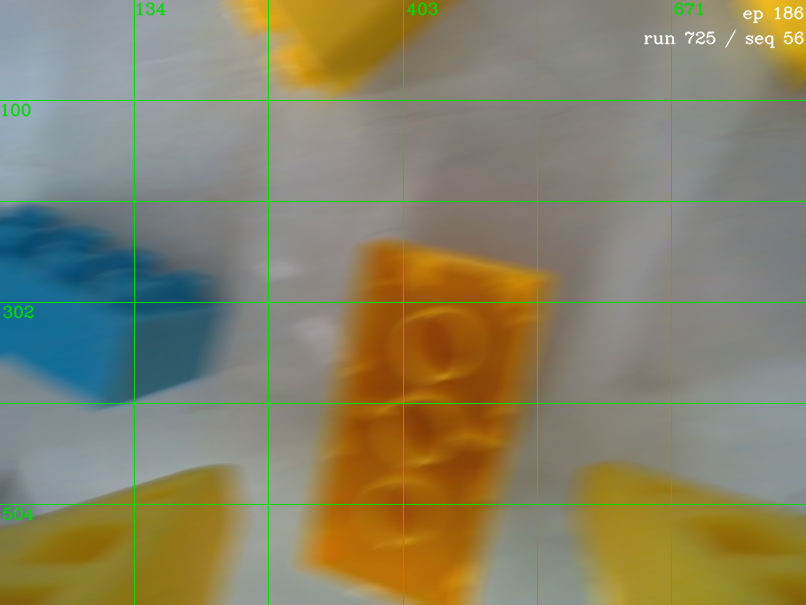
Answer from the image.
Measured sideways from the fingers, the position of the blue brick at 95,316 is 2.3 in left.
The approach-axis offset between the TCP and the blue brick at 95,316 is 0.6 in.
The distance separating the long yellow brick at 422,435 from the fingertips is 0.4 in.
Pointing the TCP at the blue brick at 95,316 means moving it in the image up.
